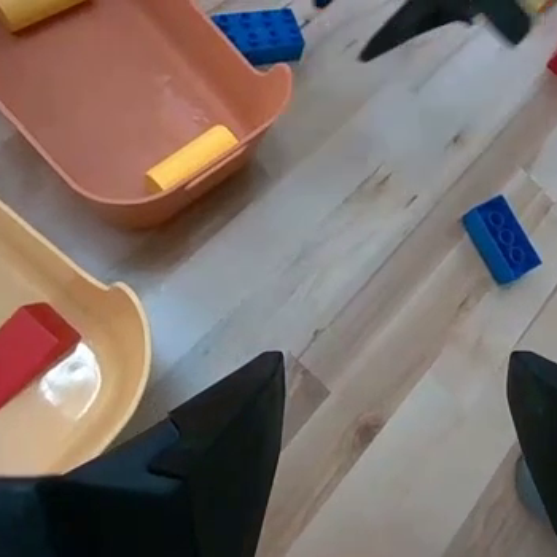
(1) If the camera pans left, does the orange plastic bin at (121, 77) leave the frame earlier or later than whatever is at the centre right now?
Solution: later
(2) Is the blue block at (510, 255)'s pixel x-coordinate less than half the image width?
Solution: no
